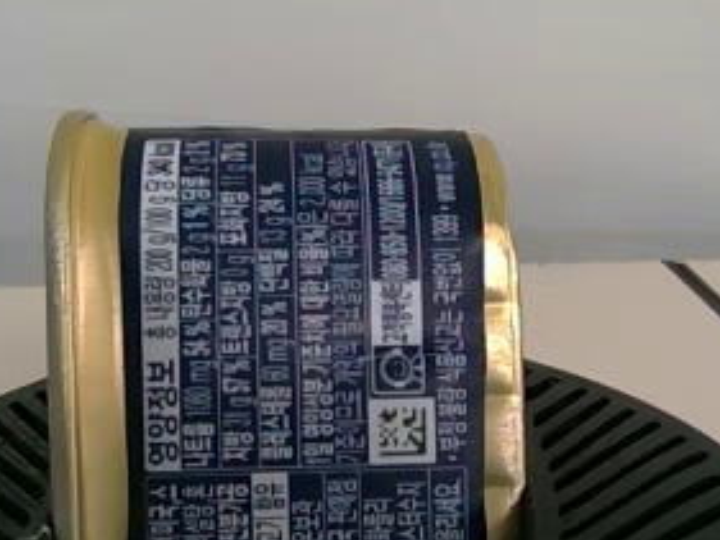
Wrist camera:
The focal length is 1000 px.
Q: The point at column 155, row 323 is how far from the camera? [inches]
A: 3.9 inches
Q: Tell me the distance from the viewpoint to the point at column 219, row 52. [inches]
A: 13.6 inches
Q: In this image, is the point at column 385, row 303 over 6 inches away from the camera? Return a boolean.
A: false
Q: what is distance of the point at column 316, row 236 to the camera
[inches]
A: 4.0 inches
